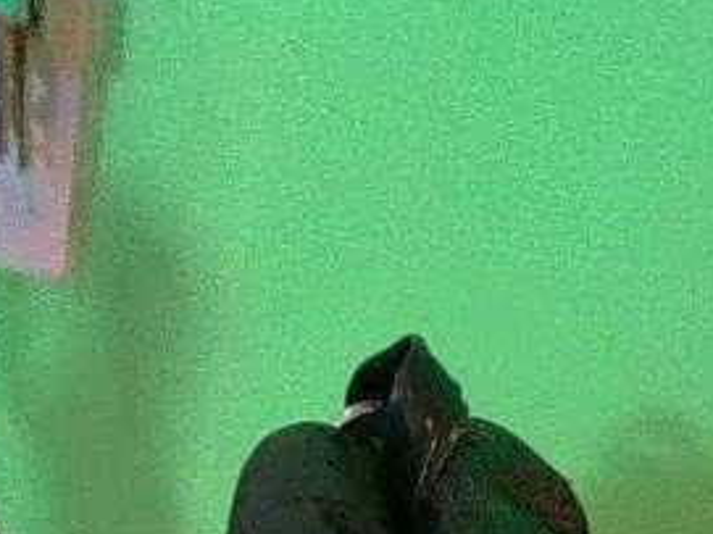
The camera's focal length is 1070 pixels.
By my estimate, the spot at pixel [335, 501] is 7cm from the camera.
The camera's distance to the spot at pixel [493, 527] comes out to 7cm.
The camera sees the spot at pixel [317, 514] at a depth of 7cm.
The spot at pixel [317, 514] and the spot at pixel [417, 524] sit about 1cm from each other.
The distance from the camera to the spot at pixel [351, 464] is 8cm.
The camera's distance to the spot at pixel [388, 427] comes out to 9cm.
